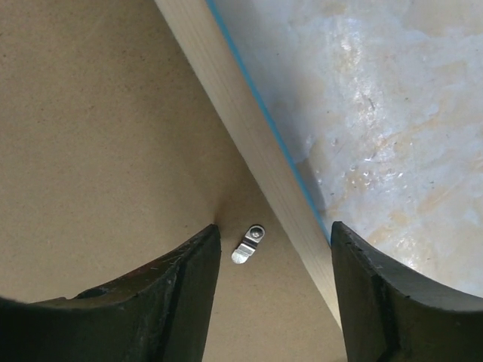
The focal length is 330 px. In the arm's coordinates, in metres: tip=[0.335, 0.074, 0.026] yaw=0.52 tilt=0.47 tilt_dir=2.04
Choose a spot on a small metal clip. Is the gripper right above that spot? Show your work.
Small metal clip: at (254, 235)
Where the gripper would land: (273, 221)
Offset right in the image ≈ -0.009 m
Offset up in the image ≈ -0.008 m
Image right, in the arm's axes = (cos(yaw), sin(yaw)) = (cos(0.52), sin(0.52)) = (0.868, 0.497)
Image up, in the arm's axes = (-sin(yaw), cos(yaw)) = (-0.497, 0.868)
Move = offset right × image right + offset up × image up = -0.009 × (0.868, 0.497) + (-0.008) × (-0.497, 0.868) = (-0.004, -0.011) m
New position = tip + move = (0.335, 0.074) + (-0.004, -0.011) = (0.331, 0.063) m
Distance to move = √((-0.004)² + (-0.011)²) = 0.012 m
Lined up (within 0.02 m)? 0.012 < 0.02, so yes
